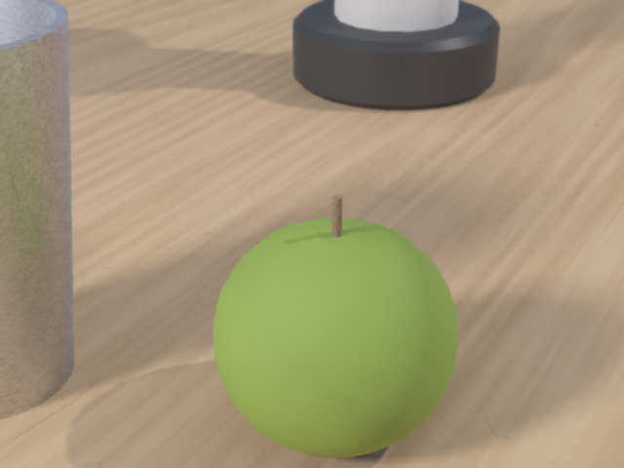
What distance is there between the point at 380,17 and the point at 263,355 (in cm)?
29.3

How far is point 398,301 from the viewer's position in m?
0.215

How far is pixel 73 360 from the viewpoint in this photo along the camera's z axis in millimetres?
276

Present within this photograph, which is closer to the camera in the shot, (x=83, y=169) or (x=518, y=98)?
(x=83, y=169)

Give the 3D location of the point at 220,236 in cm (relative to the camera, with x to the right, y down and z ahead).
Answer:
(-3.4, 0.1, 35.1)

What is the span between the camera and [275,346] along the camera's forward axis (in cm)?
21.3

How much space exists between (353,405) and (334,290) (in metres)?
0.026

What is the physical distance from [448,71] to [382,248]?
25.7 centimetres

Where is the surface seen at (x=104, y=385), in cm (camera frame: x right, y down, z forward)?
(-5.9, 4.3, 26.9)

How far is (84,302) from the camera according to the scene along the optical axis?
12.16 inches

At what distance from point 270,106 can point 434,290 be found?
0.269m

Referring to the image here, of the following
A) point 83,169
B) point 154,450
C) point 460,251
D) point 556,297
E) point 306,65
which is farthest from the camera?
point 306,65

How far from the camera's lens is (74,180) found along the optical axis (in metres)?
0.396

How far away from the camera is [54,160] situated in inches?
9.24

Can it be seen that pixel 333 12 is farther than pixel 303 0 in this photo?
No

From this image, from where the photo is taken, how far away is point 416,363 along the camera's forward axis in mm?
216

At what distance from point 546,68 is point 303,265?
1.168 feet

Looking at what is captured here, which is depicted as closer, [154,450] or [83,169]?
[154,450]

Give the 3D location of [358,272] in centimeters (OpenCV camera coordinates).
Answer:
(1.1, 0.9, 21.6)

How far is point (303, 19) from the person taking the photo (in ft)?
1.614

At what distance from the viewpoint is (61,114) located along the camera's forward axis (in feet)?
0.769

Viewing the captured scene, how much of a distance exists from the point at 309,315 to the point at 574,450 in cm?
8.5

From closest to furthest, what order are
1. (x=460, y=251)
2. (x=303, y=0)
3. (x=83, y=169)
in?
(x=460, y=251), (x=83, y=169), (x=303, y=0)
